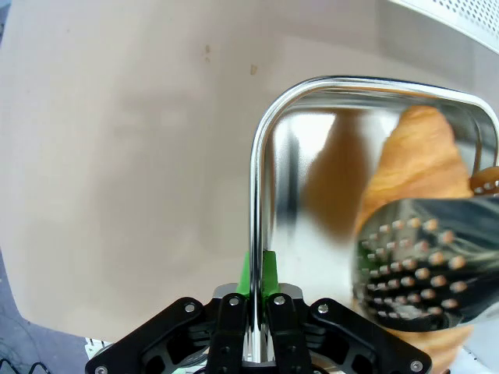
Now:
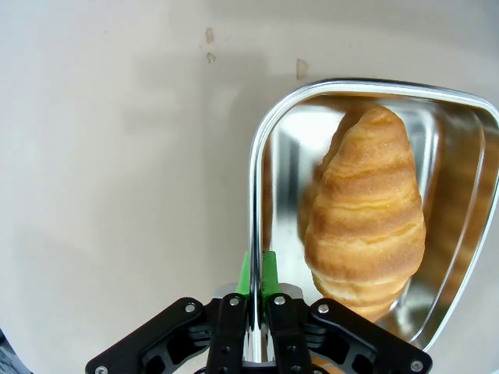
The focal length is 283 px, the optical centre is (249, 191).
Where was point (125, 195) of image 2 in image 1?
[148, 131]
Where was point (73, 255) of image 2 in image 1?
[102, 174]
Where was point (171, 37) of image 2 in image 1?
[184, 48]
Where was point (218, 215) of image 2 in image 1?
[201, 144]
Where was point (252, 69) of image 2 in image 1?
[224, 68]
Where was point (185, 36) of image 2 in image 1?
[192, 48]
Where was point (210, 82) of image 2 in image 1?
[203, 73]
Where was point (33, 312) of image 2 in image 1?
[50, 232]
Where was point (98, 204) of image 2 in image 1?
[129, 137]
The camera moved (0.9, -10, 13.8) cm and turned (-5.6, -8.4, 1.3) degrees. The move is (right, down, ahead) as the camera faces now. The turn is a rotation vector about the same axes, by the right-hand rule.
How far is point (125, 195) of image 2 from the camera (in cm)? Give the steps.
Same point in image 1: (148, 131)
Lens distortion: too large to triangulate
Estimated depth ≈ 17.8 cm
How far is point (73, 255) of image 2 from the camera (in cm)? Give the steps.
Same point in image 1: (102, 174)
Lens distortion: too large to triangulate
Estimated depth ≈ 19.4 cm
